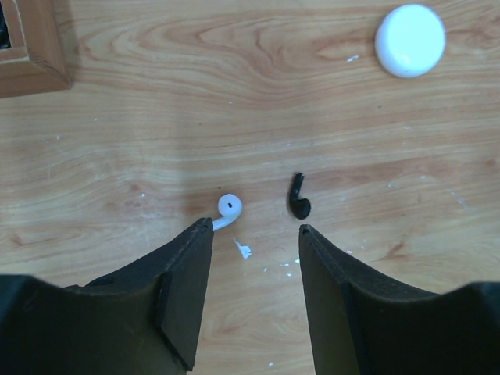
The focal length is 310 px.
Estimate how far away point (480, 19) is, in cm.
23.9
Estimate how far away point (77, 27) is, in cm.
19.1
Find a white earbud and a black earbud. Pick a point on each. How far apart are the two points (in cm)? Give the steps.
White earbud: pixel (230, 203), depth ≈ 20.4 cm
Black earbud: pixel (299, 205), depth ≈ 21.0 cm
Difference in the image plane ≈ 4.7 cm
Depth difference = 21.0 - 20.4 = 0.6 cm
Total distance = √(difference in the image plane² + depth difference²) = √(4.7² + 0.6²) = 4.7 cm
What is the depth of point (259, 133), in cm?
21.3
